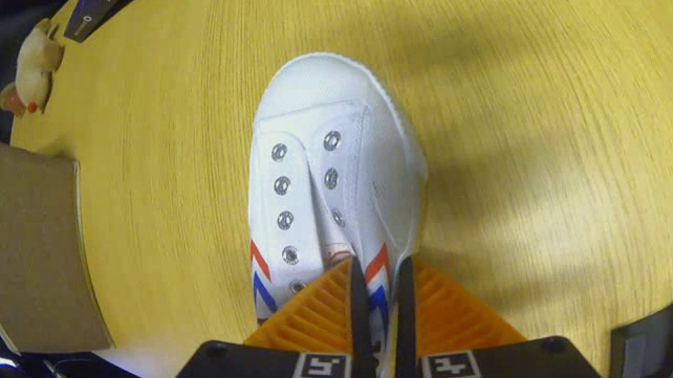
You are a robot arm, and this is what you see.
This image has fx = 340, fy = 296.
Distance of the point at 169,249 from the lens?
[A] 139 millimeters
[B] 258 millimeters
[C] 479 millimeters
[B] 258 millimeters

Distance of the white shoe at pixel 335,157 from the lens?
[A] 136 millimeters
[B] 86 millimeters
[A] 136 millimeters

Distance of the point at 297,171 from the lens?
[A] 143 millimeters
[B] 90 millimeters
[A] 143 millimeters

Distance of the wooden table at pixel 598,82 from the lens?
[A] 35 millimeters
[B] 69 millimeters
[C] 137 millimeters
[C] 137 millimeters

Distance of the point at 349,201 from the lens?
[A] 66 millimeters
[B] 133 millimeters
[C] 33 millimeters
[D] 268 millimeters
[B] 133 millimeters

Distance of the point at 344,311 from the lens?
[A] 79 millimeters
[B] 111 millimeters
[B] 111 millimeters

